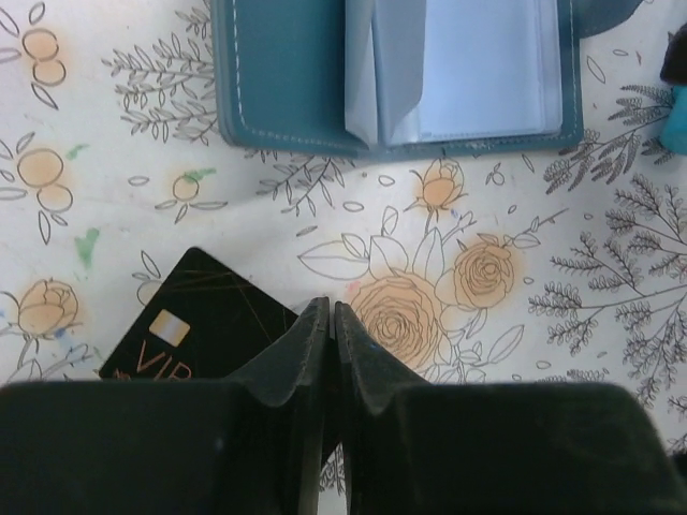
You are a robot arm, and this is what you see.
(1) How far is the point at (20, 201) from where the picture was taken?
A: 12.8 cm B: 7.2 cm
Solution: A
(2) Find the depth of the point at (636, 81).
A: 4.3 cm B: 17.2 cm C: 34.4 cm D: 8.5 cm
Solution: B
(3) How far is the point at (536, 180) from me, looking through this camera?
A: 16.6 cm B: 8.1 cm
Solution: A
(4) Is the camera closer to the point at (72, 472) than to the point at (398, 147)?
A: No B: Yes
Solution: B
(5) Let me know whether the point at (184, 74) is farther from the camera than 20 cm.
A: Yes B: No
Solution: B
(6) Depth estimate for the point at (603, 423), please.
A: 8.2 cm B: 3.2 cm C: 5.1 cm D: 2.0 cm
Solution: B
